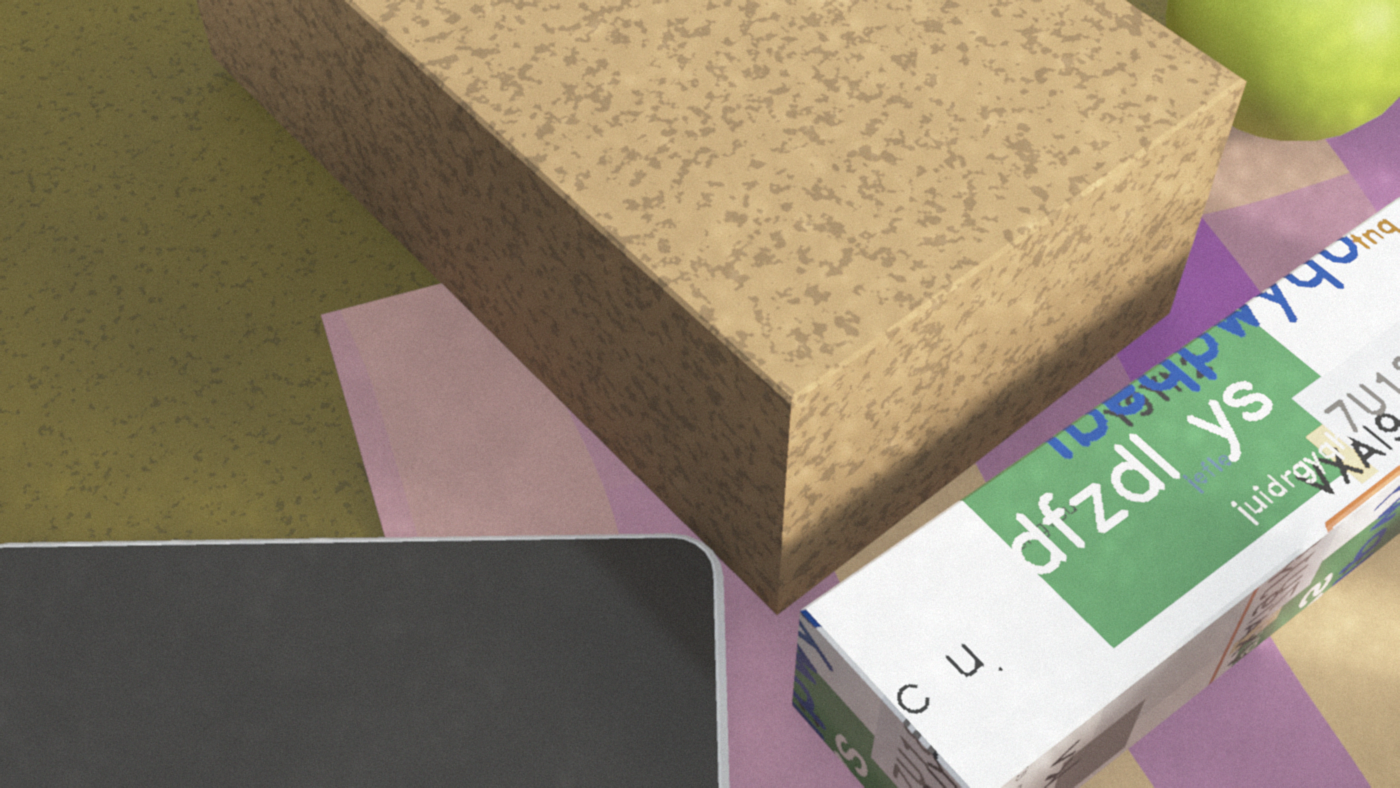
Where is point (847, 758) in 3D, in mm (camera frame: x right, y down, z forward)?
(28, 69, 341)

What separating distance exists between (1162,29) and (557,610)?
16.8cm

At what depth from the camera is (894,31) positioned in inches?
14.19

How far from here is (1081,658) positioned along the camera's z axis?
1.034ft

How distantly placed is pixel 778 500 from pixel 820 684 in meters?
0.035

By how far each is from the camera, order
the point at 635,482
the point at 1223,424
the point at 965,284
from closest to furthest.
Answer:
1. the point at 965,284
2. the point at 1223,424
3. the point at 635,482

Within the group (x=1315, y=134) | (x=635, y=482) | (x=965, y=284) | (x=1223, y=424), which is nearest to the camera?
(x=965, y=284)

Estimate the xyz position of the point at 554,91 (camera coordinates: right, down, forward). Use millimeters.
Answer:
(-28, -59, 350)

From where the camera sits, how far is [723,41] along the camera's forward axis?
359 mm

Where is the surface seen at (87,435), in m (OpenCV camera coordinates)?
(-0.135, 0.009, 0.395)

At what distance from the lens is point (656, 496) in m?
0.382

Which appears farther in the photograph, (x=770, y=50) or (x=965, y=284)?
(x=770, y=50)

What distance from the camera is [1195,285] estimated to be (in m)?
0.417

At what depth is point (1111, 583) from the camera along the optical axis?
0.324 m

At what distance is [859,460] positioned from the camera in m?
0.342

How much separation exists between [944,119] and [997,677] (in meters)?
0.107

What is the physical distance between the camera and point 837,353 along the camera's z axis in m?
0.311

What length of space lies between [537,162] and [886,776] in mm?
131

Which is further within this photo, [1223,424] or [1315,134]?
[1315,134]

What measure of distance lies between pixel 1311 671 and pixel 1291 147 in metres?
0.147

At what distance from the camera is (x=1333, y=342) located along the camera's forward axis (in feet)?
1.173

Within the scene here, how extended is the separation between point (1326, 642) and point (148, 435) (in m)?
0.253

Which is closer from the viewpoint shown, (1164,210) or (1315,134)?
(1164,210)
